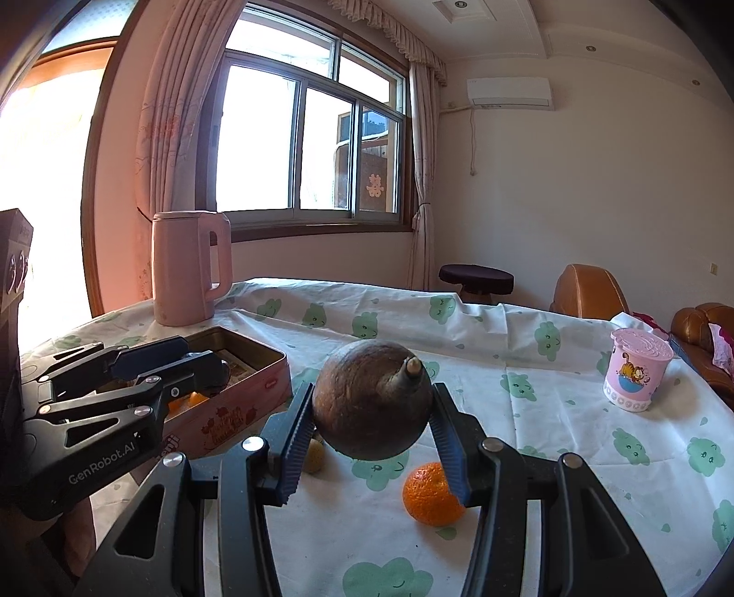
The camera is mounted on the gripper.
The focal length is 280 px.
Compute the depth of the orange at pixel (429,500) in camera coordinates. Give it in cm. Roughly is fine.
It's 14 centimeters away.
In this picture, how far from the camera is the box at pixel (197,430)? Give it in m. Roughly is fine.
0.19 meters.
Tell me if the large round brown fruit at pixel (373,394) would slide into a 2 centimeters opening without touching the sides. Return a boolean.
false
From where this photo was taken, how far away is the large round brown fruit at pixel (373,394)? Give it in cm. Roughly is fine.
It's about 9 centimeters away.
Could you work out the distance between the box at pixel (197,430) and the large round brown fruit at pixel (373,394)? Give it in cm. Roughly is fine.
About 18 centimeters apart.
